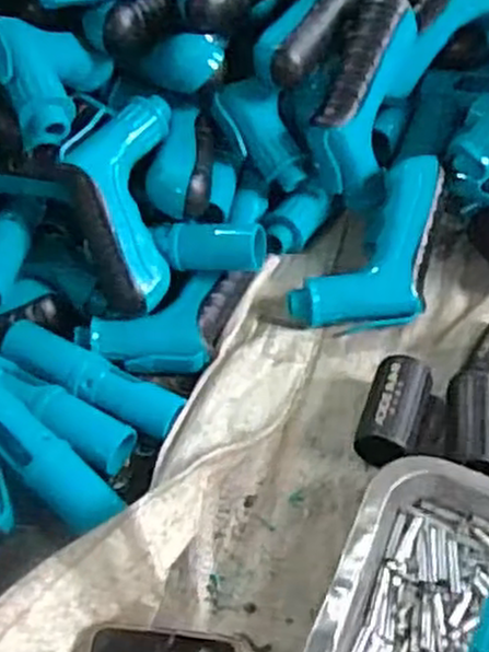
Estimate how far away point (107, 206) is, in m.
0.511
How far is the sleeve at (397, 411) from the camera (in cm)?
49.0
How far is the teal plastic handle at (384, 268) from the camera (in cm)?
55.0
